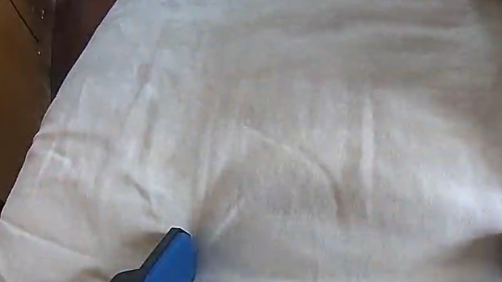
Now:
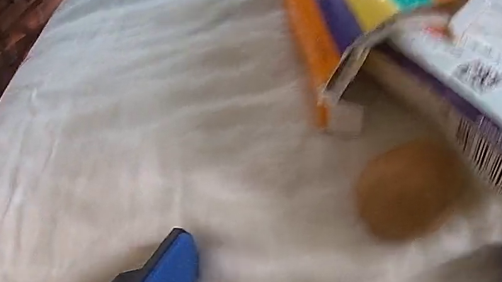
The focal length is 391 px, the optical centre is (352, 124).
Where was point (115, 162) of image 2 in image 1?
[287, 67]
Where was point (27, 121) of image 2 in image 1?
[164, 16]
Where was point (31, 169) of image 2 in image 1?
[171, 63]
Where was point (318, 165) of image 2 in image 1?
out of view
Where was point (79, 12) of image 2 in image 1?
out of view
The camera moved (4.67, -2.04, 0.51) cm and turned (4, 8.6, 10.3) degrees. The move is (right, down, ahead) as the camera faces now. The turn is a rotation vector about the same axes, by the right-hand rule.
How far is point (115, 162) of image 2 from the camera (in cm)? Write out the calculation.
Match in image 1: (287, 67)
Lens distortion: too large to triangulate
Estimated depth ≈ 13.6 cm
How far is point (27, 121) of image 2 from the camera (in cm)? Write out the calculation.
Match in image 1: (164, 16)
Lens distortion: too large to triangulate
Estimated depth ≈ 15.2 cm
